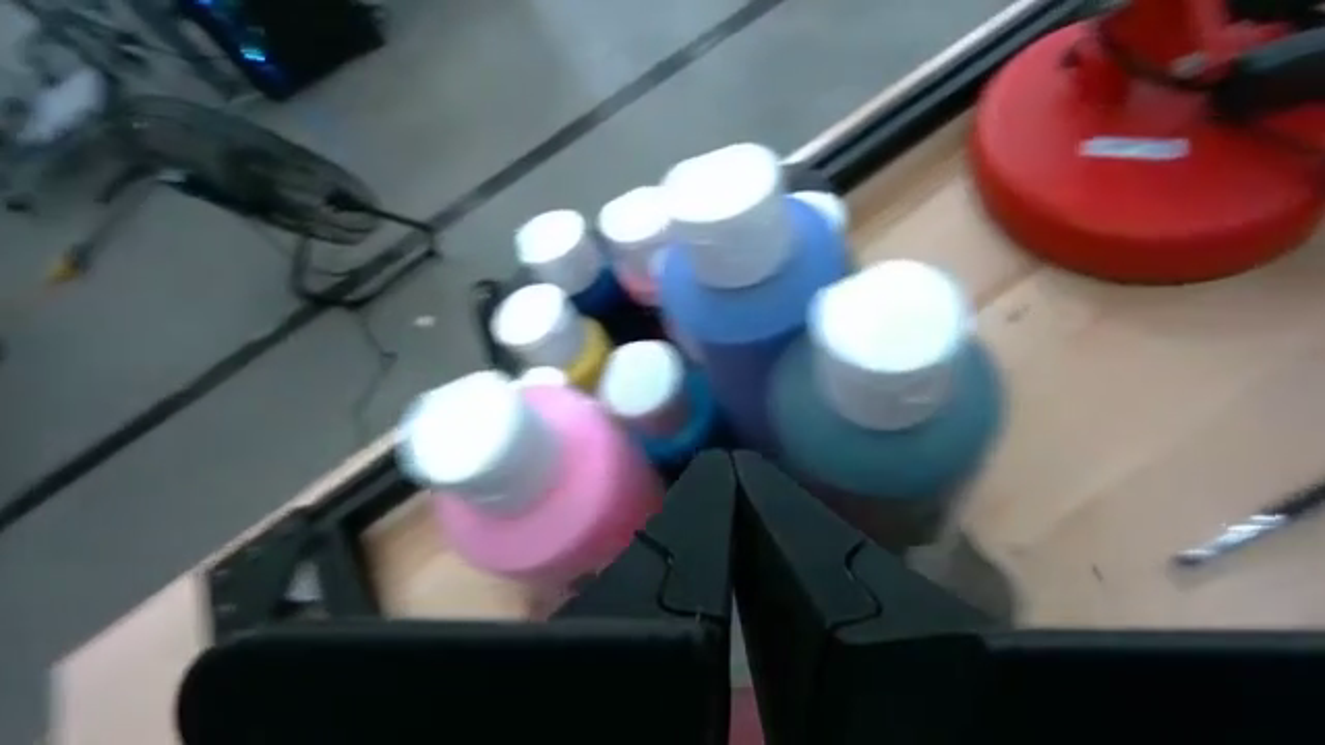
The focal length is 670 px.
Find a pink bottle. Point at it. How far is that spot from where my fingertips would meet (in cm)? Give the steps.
Where the fingertips would meet: at (729, 495), depth: about 11.0 cm
Pink bottle: at (545, 483), depth: about 15.4 cm
Forward = object depth - fingertip depth = 15.4 - 11.0 = 4.4 cm
Right of the fingertips: about -3.8 cm
Down from the fingertips: about 0.5 cm
Total distance = sqrt(forward^2 + right^2 + down^2) = sqrt(4.4^2 + (-3.8)^2 + 0.5^2) = 5.8 cm
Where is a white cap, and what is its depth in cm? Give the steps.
Location: (891, 317)
Edges: (814, 345), (961, 345)
Apparent size = 961 - 814 = 147 px
Actual size: about 2.4 cm
Distance = focal length * actual size / apparent size = 670 * 2.4 / 147 = 10.9 cm
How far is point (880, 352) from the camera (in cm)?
11.2
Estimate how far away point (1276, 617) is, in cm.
21.0
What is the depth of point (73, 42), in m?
2.390
